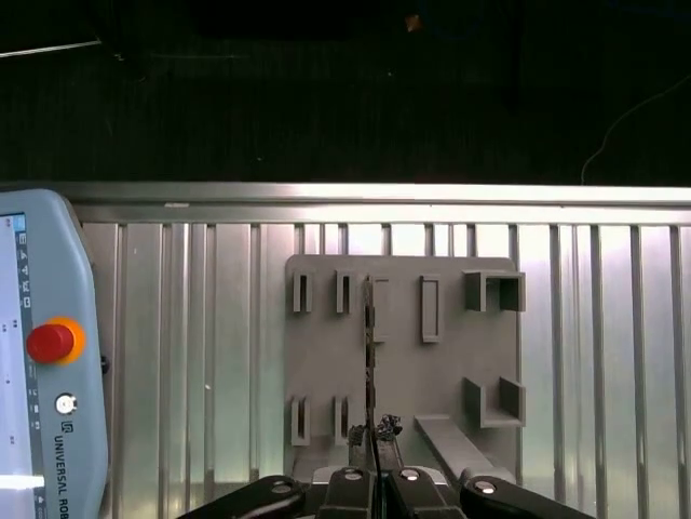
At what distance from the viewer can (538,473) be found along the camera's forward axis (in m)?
0.388

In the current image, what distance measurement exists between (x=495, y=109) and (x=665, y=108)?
0.524m

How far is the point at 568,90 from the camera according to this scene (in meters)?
1.230

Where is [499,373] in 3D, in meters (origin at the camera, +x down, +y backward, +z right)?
(0.097, -0.382, 0.139)

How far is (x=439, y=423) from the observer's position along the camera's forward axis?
1.189ft

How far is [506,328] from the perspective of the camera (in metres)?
0.386

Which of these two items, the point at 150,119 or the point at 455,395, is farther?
the point at 150,119

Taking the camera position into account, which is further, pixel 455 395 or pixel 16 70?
pixel 16 70

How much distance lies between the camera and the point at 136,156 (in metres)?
1.143

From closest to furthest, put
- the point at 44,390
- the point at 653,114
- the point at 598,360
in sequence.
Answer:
the point at 44,390
the point at 598,360
the point at 653,114

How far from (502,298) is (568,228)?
0.316 feet

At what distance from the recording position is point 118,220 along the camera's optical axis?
379 millimetres

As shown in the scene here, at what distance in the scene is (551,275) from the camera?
39.6cm

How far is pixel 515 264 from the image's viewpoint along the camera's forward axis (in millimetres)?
395

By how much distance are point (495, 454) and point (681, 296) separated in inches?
9.16

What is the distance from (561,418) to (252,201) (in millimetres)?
347

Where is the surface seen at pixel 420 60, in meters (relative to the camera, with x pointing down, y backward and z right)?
(-0.580, -1.203, 0.216)
